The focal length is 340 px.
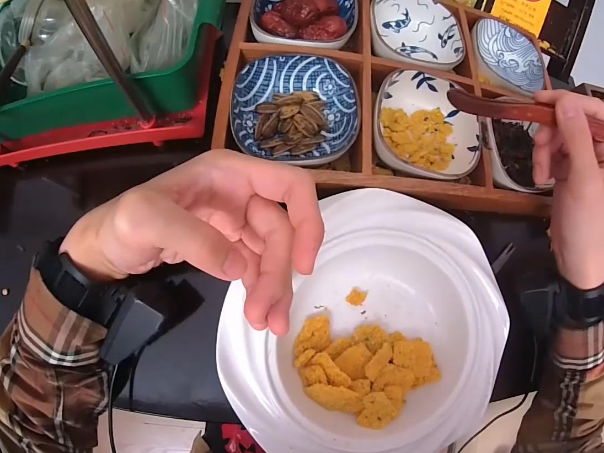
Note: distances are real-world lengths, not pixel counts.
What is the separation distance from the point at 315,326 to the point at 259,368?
5.7cm

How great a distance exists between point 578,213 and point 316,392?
22.5 cm

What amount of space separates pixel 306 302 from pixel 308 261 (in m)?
0.098

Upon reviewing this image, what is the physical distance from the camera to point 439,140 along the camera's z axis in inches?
10.79

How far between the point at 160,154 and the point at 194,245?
0.591ft

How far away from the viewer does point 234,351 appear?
20.5 centimetres

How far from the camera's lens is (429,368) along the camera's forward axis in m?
0.236

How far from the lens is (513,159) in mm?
268

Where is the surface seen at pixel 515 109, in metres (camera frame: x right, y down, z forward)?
(0.146, -0.084, 0.192)

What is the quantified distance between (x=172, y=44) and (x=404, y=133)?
20.4 cm

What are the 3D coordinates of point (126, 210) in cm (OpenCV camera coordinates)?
(-7.5, -0.7, 13.0)

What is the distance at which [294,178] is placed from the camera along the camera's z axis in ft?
0.564

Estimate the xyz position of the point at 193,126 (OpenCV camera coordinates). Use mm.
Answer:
(-91, -81, 261)

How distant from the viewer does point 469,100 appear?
8.46 inches

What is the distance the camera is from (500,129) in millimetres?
275

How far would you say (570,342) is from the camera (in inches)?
8.21

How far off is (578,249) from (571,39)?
371 millimetres

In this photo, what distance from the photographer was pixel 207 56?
0.264 meters
